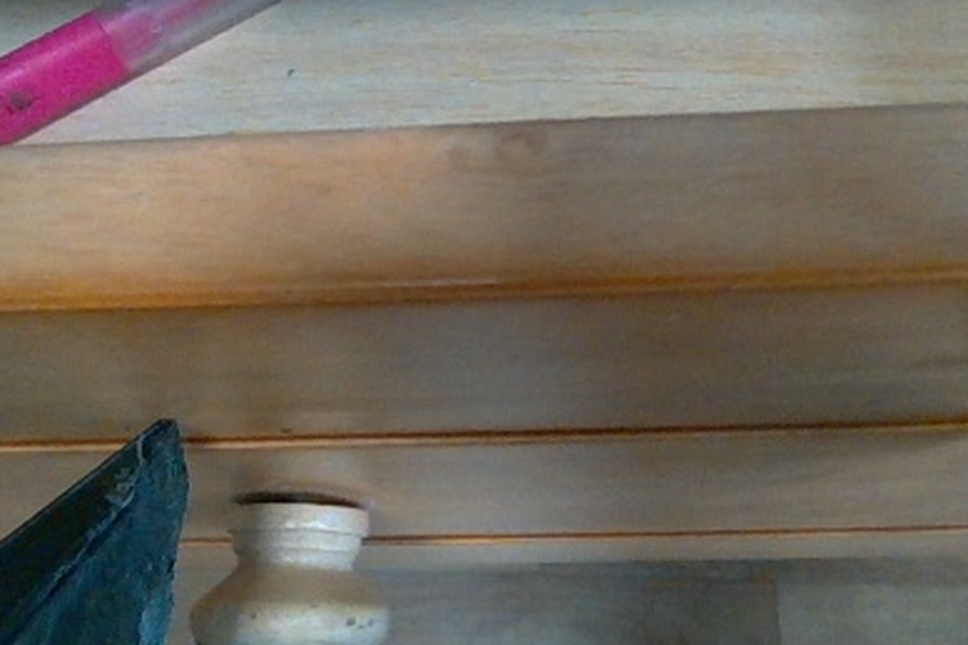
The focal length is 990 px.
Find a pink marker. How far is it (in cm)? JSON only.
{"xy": [46, 83], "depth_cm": 19.4}
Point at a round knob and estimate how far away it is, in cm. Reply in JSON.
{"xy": [294, 591], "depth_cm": 10.8}
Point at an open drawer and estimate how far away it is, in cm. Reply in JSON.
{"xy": [516, 212], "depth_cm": 7.0}
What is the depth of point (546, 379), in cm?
8.4
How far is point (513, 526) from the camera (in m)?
0.136
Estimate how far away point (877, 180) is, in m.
0.070
